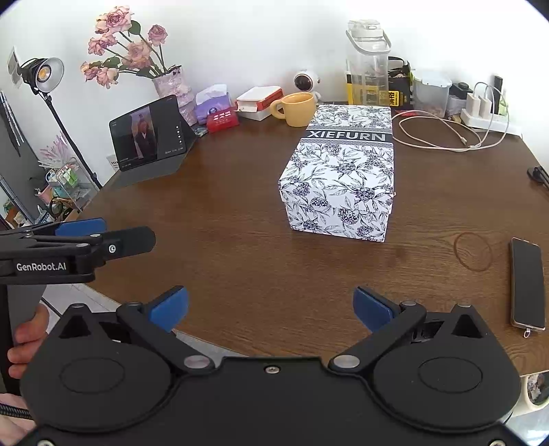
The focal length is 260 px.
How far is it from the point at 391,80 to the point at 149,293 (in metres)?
0.79

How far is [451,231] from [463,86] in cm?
52.1

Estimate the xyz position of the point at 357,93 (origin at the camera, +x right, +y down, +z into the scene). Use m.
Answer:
(0.233, -0.366, 0.601)

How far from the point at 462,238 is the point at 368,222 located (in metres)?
0.18

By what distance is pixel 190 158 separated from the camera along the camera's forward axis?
694 mm

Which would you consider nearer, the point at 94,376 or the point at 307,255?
the point at 94,376

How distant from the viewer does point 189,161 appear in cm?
68.5

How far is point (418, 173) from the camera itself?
45.1 cm

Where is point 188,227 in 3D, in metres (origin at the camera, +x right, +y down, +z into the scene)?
(-0.166, -0.001, 0.495)

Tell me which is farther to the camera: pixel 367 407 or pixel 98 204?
pixel 98 204

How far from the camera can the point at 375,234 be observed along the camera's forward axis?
357mm

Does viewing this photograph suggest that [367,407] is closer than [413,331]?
Yes

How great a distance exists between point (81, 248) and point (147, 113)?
753mm

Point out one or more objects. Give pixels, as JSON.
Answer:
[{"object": "rubber band", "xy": [472, 251]}, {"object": "phone", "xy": [528, 282]}]

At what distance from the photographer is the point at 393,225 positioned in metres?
0.38

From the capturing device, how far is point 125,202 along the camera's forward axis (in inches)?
25.00

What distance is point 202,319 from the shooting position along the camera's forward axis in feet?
1.16

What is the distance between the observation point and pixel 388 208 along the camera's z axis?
12.21 inches
